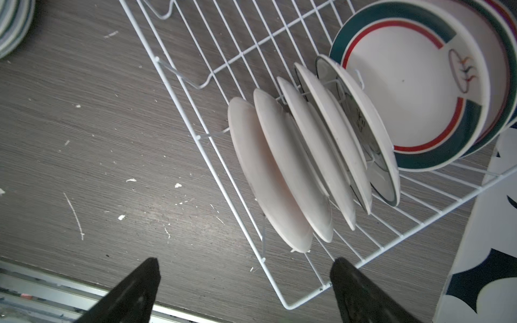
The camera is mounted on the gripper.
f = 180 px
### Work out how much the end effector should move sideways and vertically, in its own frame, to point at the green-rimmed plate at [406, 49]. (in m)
Go 0.154 metres right and 0.102 metres up.

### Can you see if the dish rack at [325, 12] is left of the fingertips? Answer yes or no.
No.

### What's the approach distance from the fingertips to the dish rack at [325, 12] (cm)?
Roughly 28.9 centimetres.

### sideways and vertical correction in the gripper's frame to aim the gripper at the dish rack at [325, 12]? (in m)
You'd move 0.118 metres right and 0.158 metres up.

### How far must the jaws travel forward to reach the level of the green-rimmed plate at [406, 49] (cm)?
14.4 centimetres or so.

